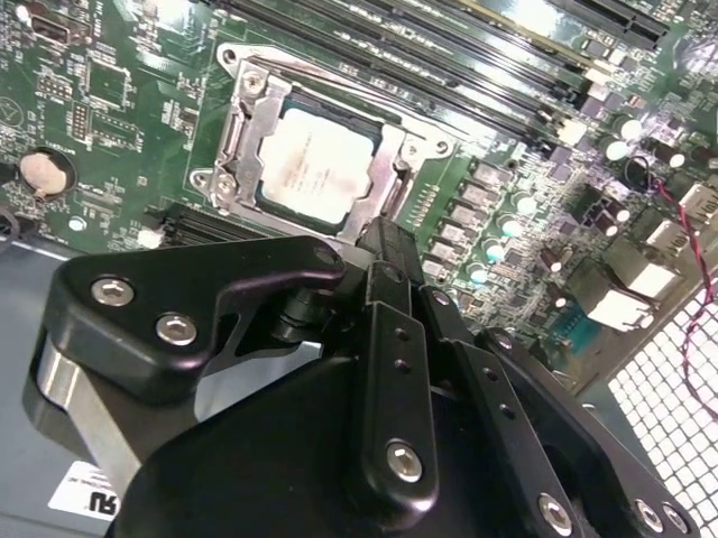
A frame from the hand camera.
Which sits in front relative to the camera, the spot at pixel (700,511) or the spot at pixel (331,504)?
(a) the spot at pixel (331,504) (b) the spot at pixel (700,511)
a
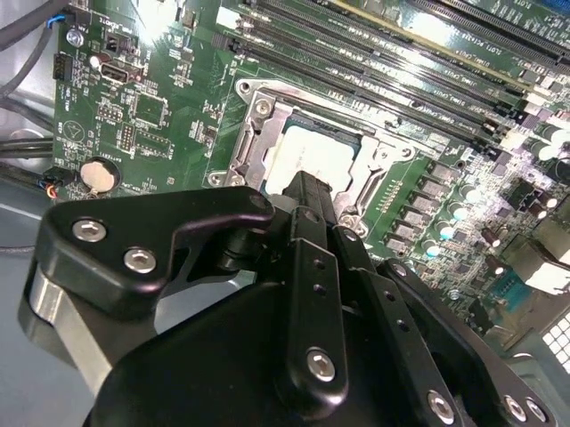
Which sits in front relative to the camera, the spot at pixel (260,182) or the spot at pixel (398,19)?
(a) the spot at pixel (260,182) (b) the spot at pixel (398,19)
b
